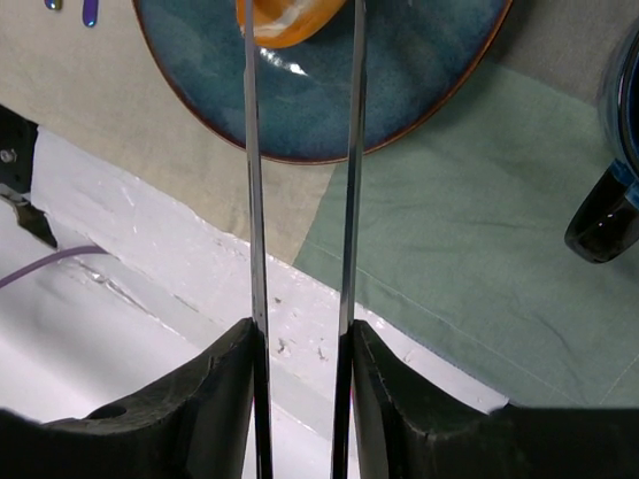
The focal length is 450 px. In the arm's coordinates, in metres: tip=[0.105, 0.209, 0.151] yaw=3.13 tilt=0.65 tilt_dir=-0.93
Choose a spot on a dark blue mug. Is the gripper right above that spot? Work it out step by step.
Dark blue mug: at (636, 192)
Going straight down, the gripper lands at: (411, 226)
Gap right in the image ~ 0.095 m
Gap up in the image ~ 0.041 m
Image right, in the arm's axes = (cos(yaw), sin(yaw)) = (cos(3.13), sin(3.13)) = (-1.000, 0.012)
Image up, in the arm's axes = (-sin(yaw), cos(yaw)) = (-0.012, -1.000)
Move = gap right * image right + gap up * image up = 0.095 * (-1.000, 0.012) + 0.041 * (-0.012, -1.000) = (-0.095, -0.040) m
Goal = tip + move = (0.105, 0.209) + (-0.095, -0.040) = (0.010, 0.169) m
Length of the move = sqrt((-0.095)**2 + (-0.040)**2) = 0.103 m
Lined up (within 0.02 m)? 0.103 >= 0.02, so no
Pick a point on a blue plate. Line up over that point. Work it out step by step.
Blue plate: at (426, 43)
Going straight down, the gripper lands at: (411, 226)
Gap right in the image ~ 0.004 m
Gap up in the image ~ 0.096 m
Image right, in the arm's axes = (cos(yaw), sin(yaw)) = (cos(3.13), sin(3.13)) = (-1.000, 0.012)
Image up, in the arm's axes = (-sin(yaw), cos(yaw)) = (-0.012, -1.000)
Move = gap right * image right + gap up * image up = 0.004 * (-1.000, 0.012) + 0.096 * (-0.012, -1.000) = (-0.005, -0.096) m
Goal = tip + move = (0.105, 0.209) + (-0.005, -0.096) = (0.100, 0.113) m
Length of the move = sqrt((-0.005)**2 + (-0.096)**2) = 0.096 m
Lined up to begin with (within 0.02 m)? 0.096 >= 0.02, so no
